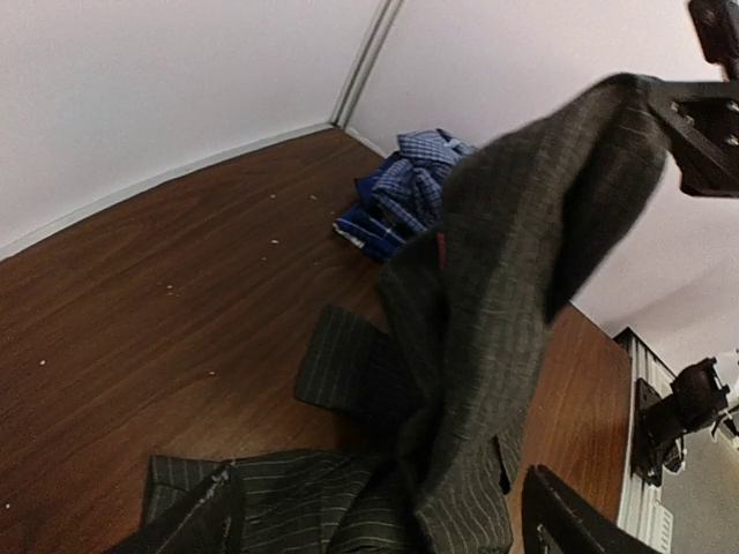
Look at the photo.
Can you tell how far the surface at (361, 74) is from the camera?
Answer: The camera is 0.658m from the surface at (361, 74).
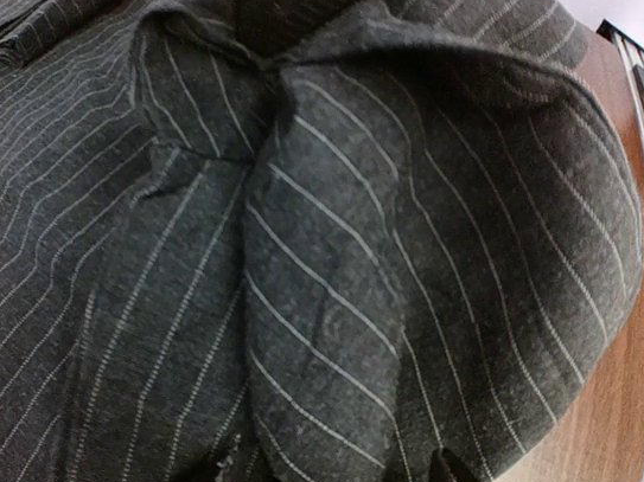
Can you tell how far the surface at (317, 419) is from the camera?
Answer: The camera is 0.080m from the surface at (317, 419).
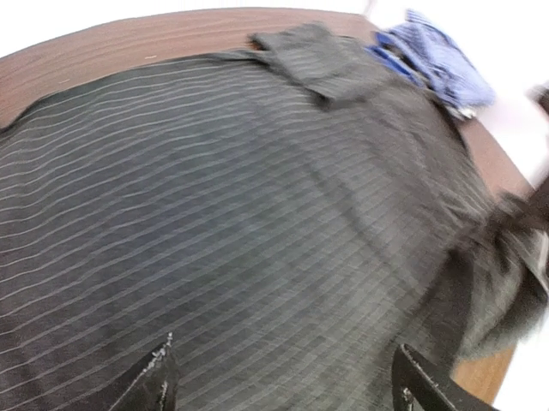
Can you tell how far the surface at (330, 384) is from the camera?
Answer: The camera is 0.181m from the surface at (330, 384).
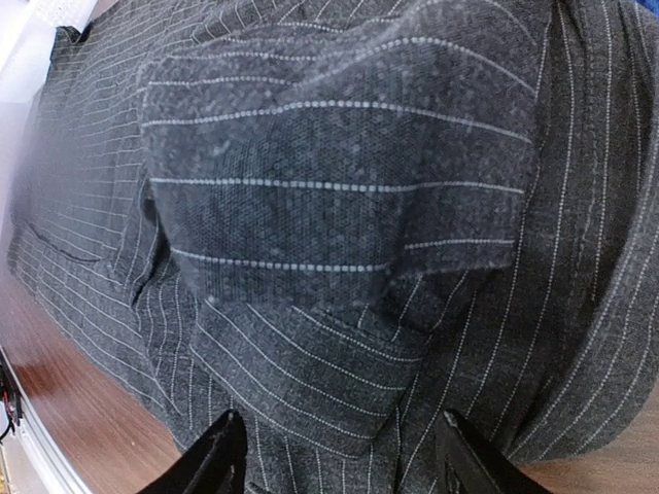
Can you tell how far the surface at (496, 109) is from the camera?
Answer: The camera is 0.069m from the surface at (496, 109).
